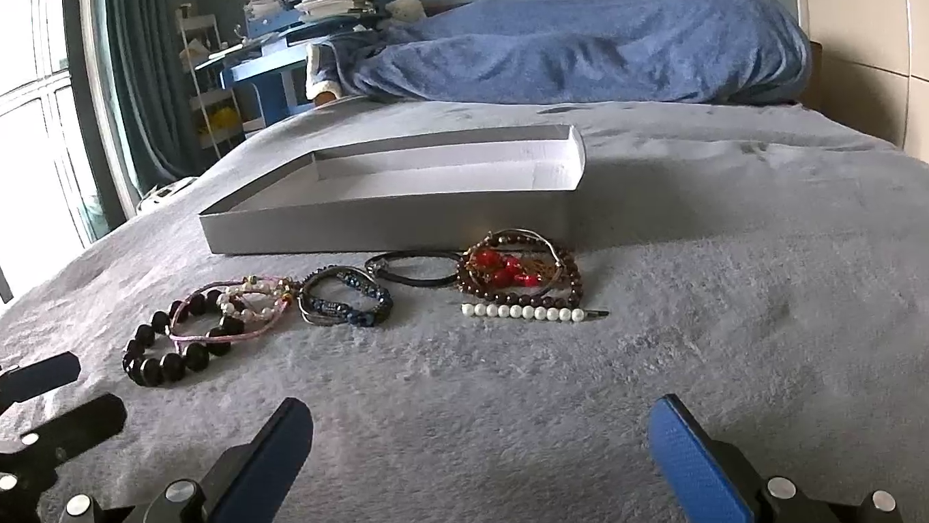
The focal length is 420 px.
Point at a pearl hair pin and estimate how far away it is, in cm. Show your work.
Position in the image: (509, 311)
Edge pixels: (461, 309), (605, 316)
Span in the image = √((605 - 461)² + (316 - 309)²) = 144 px
Physical span ≈ 6.6 cm
Distance = focal length · physical span / span in the image = 420 · 6.6 / 144 = 19.2 cm
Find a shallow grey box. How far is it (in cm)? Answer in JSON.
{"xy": [483, 197], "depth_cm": 22.8}
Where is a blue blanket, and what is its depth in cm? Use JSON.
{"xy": [695, 37], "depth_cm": 77.8}
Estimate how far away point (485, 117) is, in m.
0.672
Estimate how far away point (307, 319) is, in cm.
20.4
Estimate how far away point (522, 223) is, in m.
0.232
